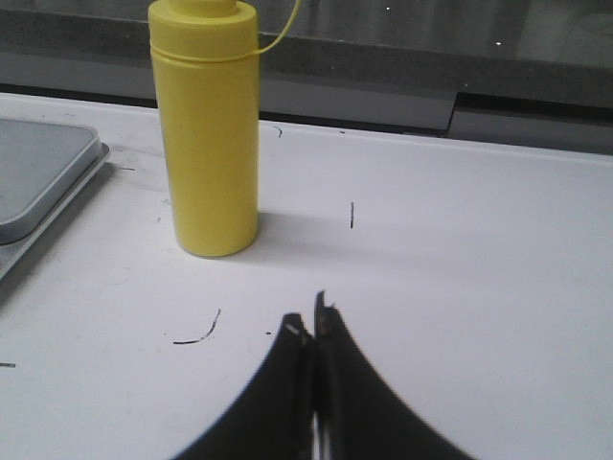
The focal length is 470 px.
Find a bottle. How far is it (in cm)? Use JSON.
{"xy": [205, 57], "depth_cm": 25.5}
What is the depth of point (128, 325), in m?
0.289
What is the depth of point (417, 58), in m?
0.469
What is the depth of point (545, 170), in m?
0.484
